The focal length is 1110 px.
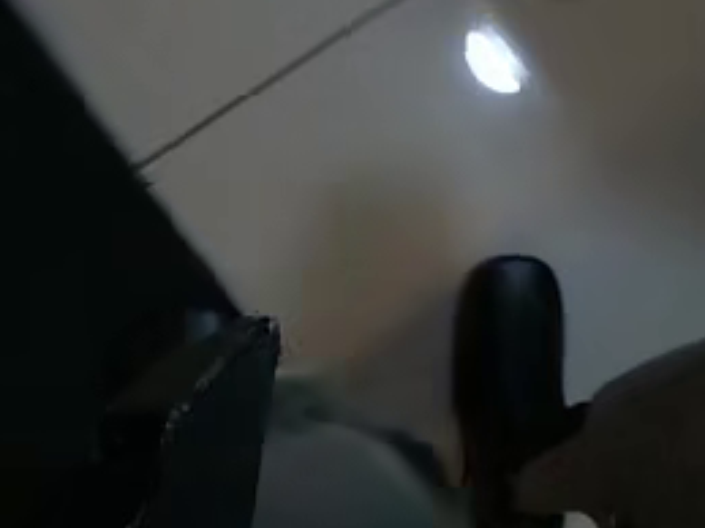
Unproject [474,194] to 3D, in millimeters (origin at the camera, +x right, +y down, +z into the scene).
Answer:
(74, -42, 661)

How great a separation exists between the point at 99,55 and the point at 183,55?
4.3cm

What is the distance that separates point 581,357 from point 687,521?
0.281 metres

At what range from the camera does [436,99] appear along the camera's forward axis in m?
0.654

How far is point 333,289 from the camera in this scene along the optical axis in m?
0.645

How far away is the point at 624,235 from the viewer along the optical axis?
2.242ft

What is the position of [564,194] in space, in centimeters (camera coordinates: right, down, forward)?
(13.1, -4.3, 67.4)

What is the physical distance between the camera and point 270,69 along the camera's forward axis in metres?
0.632

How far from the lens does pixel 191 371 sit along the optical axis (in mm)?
96

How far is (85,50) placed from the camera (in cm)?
61.1

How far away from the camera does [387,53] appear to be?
25.44 inches

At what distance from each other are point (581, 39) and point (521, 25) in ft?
0.131

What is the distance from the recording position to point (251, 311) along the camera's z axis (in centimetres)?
63.7

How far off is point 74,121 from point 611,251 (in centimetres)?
32.1

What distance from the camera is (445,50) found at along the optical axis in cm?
65.3

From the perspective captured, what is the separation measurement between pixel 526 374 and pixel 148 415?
573mm

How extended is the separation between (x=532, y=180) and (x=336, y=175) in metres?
0.120

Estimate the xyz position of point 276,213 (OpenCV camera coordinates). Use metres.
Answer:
(-0.041, -0.029, 0.638)
